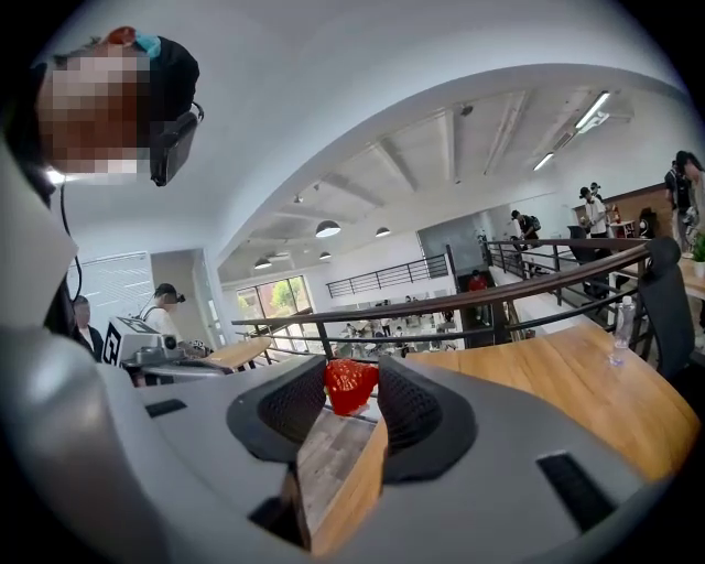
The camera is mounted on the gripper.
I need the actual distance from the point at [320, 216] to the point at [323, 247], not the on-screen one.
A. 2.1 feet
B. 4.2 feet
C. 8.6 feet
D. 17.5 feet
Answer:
C. 8.6 feet
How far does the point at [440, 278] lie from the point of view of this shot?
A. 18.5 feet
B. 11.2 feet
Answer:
A. 18.5 feet
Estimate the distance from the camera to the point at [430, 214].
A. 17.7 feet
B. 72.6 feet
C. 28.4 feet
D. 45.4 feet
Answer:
A. 17.7 feet
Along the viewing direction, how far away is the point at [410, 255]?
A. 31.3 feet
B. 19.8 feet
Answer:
B. 19.8 feet
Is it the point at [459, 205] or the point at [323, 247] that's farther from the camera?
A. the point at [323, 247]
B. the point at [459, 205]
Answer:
A. the point at [323, 247]
